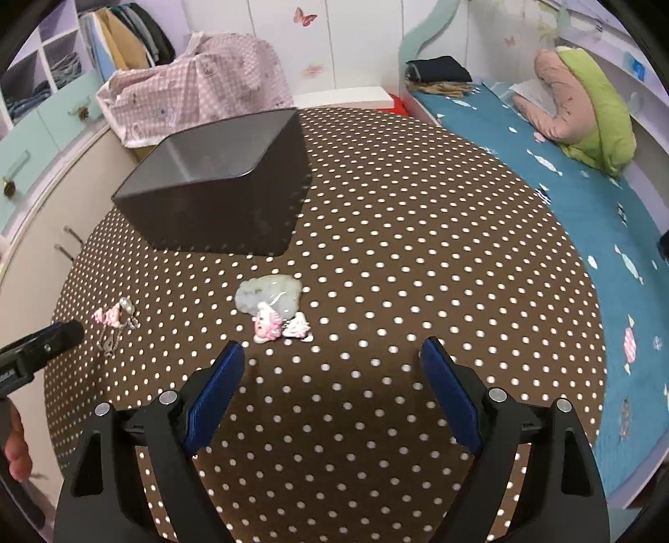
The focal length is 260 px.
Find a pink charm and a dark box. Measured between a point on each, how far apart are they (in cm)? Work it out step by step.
Pink charm: at (268, 321), depth ≈ 14.1 cm
Dark box: at (226, 185), depth ≈ 12.7 cm
Difference across the image ≈ 7.8 cm
Depth difference = 14.1 − 12.7 = 1.4 cm
Distance = √(difference across the image² + depth difference²) = √(7.8² + 1.4²) = 7.9 cm
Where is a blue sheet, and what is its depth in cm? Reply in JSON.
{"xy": [481, 119], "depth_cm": 83.8}
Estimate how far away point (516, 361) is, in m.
0.117
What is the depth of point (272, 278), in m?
0.159
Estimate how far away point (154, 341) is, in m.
0.154
